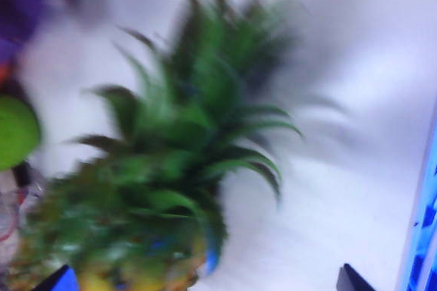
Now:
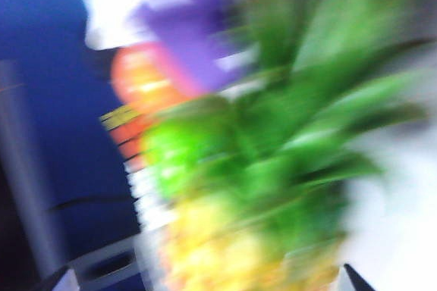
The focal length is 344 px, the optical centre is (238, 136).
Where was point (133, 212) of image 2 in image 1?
out of view
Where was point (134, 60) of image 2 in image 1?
out of view
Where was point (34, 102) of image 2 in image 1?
out of view
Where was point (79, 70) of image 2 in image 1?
out of view
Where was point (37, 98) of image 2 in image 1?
out of view
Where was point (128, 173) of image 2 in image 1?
out of view
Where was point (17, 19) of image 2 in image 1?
out of view
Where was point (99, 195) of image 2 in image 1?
out of view
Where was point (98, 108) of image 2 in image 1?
out of view
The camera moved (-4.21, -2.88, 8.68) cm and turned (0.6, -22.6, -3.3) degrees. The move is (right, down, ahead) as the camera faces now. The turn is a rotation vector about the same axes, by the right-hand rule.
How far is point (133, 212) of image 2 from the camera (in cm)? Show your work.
Match in image 1: out of view, so can't triangulate
Depth ≈ 52.2 cm
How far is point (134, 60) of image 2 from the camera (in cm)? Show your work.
Match in image 1: out of view, so can't triangulate
Depth ≈ 28.2 cm
